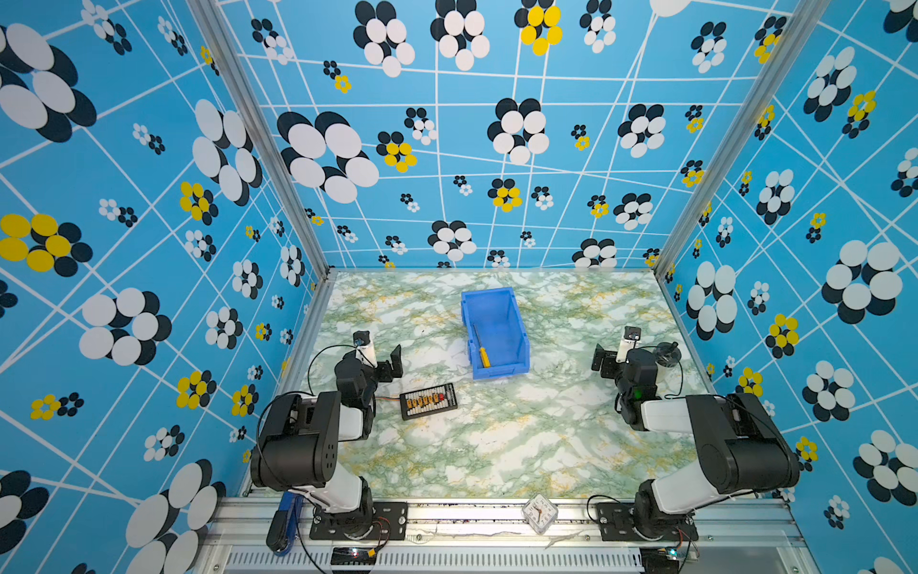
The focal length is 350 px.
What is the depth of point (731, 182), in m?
0.929
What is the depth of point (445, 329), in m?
1.072
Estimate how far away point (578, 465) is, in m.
0.824
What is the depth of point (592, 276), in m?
1.213
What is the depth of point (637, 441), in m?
0.860
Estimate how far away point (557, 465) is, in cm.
82.6
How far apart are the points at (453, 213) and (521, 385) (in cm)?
56.0
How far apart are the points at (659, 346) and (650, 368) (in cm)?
21.6
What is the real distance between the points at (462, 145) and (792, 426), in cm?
99.9
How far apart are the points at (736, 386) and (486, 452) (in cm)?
66.6
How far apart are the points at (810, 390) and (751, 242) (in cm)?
35.2
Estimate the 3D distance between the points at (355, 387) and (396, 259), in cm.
60.8
